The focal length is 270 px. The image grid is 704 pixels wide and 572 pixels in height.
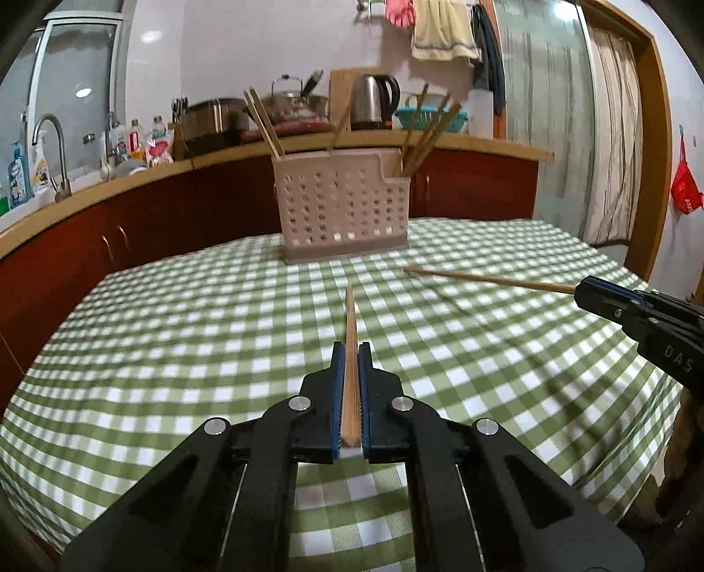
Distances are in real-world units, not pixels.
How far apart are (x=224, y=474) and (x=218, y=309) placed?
261mm

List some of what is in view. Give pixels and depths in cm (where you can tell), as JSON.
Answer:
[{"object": "sink tap", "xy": [63, 163]}, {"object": "perforated utensil basket", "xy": [346, 211], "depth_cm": 34.9}, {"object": "curtain", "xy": [616, 132]}, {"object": "green checked cloth", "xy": [176, 335], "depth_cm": 23.8}, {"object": "counter", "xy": [132, 182], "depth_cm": 51.2}, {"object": "wooden chopstick", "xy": [350, 335]}]

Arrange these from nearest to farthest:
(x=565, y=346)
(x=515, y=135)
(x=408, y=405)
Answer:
(x=408, y=405) < (x=565, y=346) < (x=515, y=135)

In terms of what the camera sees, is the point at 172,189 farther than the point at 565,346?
Yes

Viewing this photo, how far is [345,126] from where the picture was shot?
41.24 inches

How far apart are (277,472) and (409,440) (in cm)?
3.6

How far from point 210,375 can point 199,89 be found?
169.6cm

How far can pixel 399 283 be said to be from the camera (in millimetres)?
314

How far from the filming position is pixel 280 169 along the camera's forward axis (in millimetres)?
307

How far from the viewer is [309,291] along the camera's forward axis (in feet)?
1.007

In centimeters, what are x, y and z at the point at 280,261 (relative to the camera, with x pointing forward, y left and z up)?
(38.3, 10.3, 3.2)

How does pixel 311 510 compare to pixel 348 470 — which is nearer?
pixel 311 510

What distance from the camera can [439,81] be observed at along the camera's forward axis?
0.941 metres

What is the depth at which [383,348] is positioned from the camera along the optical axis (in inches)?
8.67

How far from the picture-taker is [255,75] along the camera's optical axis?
1036mm

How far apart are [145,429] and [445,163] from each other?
30.79 inches

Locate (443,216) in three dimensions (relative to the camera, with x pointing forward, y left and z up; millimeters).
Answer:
(724, -260, 192)

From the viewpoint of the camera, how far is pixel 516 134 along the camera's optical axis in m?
1.181
